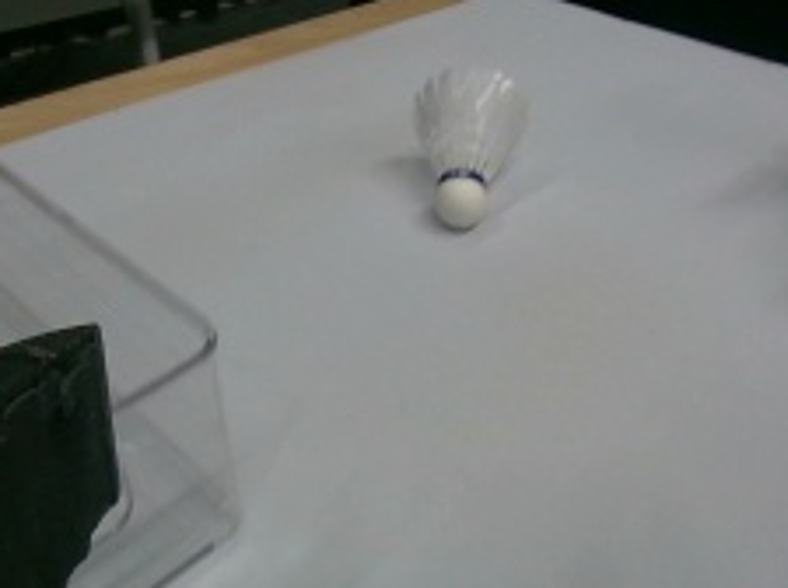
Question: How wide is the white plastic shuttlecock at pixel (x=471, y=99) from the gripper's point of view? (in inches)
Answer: 1.8 in wide.

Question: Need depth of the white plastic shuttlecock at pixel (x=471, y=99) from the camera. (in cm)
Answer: Somewhere near 38.7 cm.

